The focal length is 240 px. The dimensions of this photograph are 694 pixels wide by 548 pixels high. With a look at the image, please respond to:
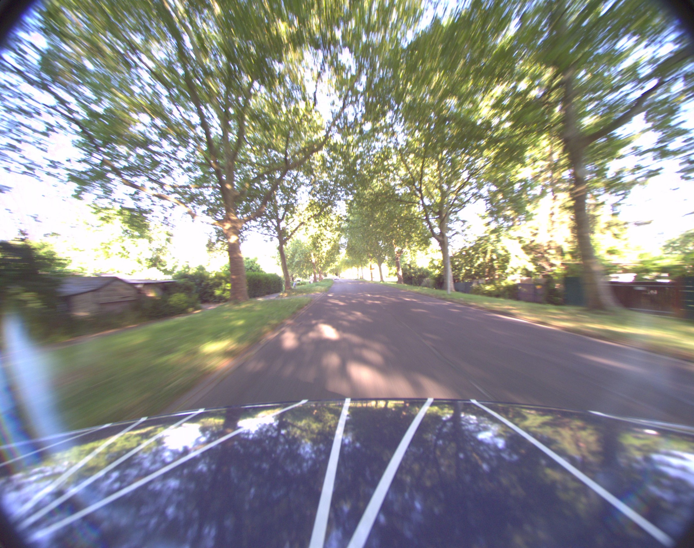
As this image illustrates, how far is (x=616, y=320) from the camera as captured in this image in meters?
6.98

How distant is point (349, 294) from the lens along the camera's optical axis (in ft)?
67.7

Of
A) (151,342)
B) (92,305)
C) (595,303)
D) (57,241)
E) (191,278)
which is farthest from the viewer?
(191,278)

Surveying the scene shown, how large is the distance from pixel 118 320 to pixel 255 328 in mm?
9413

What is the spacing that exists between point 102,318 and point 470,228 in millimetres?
23942

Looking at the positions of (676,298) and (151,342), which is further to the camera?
(676,298)

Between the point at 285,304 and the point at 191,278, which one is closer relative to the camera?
the point at 285,304

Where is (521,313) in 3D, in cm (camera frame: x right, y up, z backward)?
(622, -131, -877)

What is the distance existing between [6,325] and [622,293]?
2610cm

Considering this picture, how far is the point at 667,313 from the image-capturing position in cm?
1103

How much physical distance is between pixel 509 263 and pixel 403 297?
1227 cm

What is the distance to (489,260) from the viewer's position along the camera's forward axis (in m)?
23.8

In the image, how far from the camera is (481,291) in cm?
2311

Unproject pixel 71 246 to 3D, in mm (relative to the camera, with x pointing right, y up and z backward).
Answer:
(-10979, 1184, -9665)

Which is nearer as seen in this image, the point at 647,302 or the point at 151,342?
the point at 151,342

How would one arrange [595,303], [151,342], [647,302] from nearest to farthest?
[151,342] < [595,303] < [647,302]

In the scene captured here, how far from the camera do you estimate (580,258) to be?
7765mm

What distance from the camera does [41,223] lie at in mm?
10199

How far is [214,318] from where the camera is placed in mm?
8542

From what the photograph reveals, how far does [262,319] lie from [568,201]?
13.5m

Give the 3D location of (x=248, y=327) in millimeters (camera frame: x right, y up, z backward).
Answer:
(-2993, -1531, -7293)

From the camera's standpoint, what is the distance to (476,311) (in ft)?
33.4

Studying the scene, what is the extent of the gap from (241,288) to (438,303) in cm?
1062
